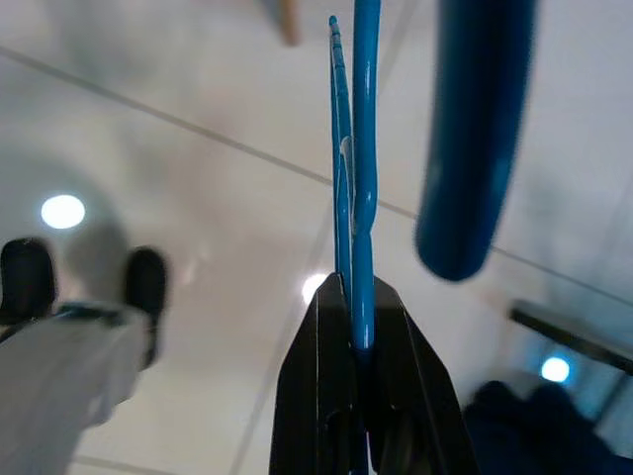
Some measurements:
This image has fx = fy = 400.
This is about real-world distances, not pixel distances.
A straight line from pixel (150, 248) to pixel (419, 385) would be 0.61 m long.
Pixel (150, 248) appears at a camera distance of 0.61 m.
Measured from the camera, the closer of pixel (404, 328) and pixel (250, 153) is pixel (404, 328).
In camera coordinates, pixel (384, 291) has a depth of 0.09 m.
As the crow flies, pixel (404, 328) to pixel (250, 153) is 0.58 m.
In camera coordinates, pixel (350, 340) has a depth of 0.07 m.
